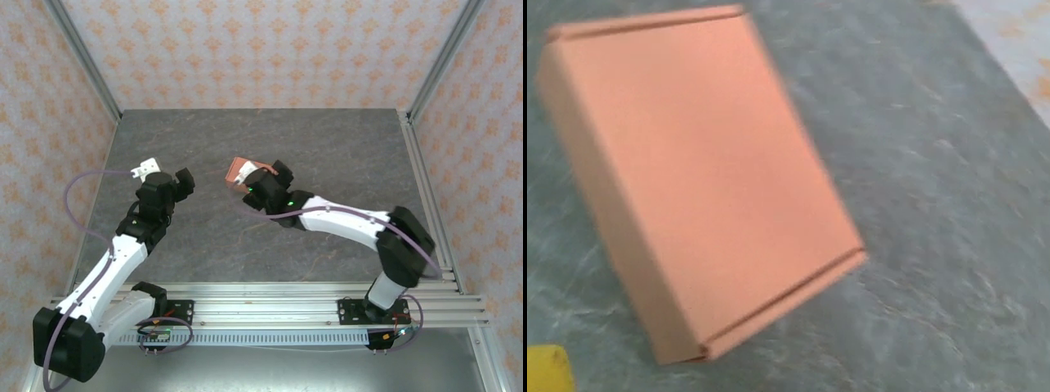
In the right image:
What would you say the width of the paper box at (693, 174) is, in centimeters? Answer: 11 centimeters or so.
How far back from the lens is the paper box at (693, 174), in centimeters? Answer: The paper box at (693, 174) sits about 22 centimeters away.
